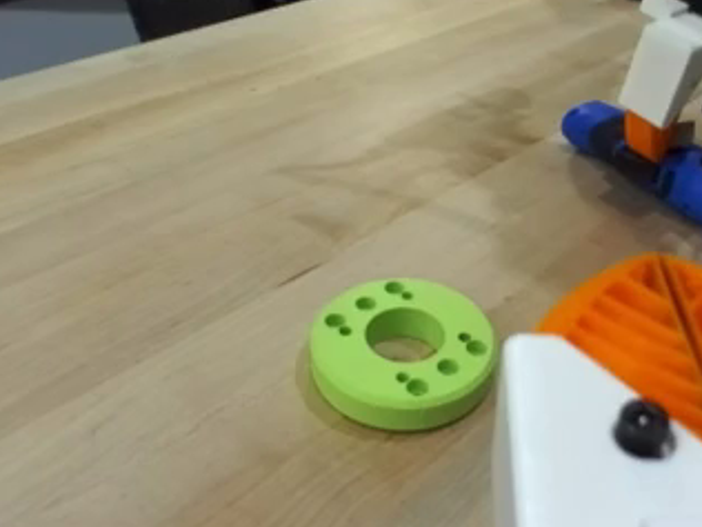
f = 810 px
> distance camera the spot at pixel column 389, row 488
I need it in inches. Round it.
The depth is 13 in.
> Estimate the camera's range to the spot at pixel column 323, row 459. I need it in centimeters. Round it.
I'd estimate 35 cm.
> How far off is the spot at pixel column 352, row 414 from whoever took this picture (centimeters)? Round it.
I'd estimate 36 cm.
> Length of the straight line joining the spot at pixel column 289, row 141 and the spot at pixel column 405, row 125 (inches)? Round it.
I get 3 in.
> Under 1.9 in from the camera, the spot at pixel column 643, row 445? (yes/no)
No
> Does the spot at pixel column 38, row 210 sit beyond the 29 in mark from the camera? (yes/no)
No
